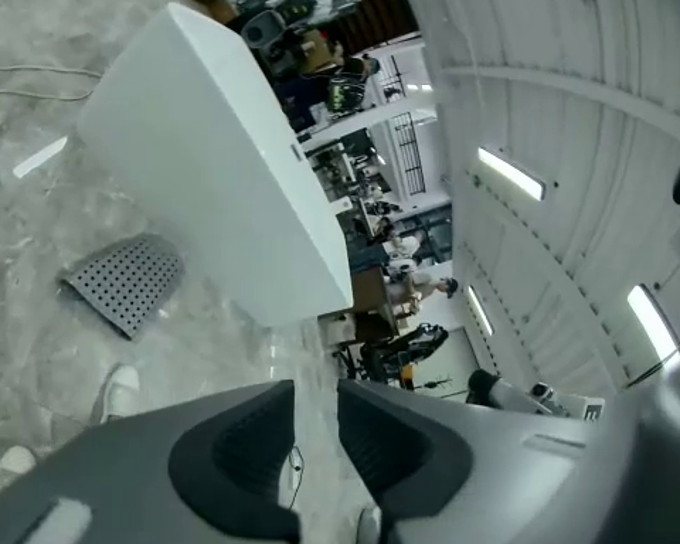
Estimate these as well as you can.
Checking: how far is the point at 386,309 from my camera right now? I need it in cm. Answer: About 220.4 cm from the camera.
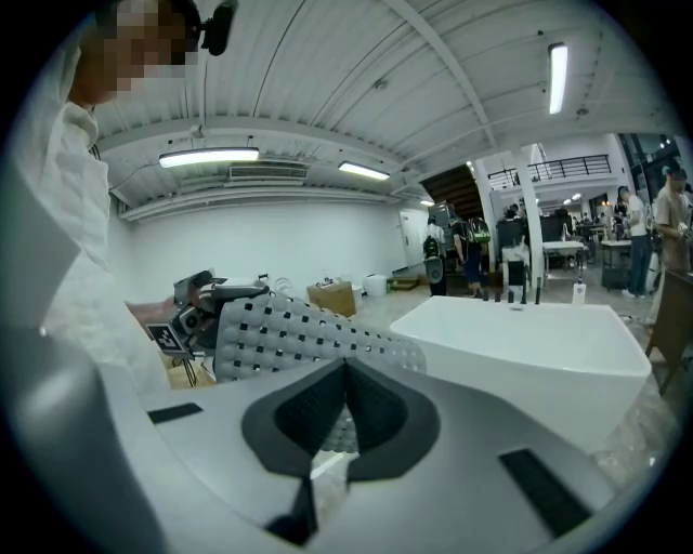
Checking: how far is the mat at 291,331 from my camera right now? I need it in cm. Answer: About 19.0 cm from the camera.
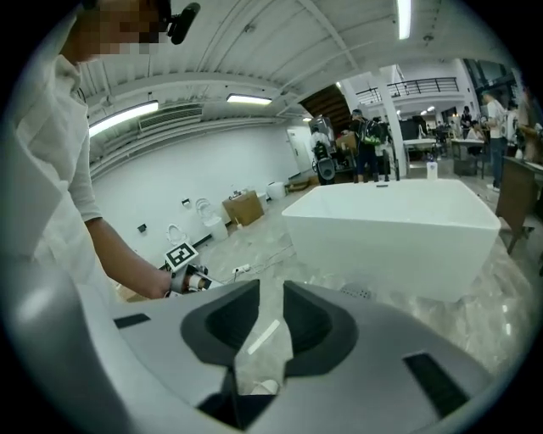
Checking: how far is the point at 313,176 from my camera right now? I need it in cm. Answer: About 390.9 cm from the camera.
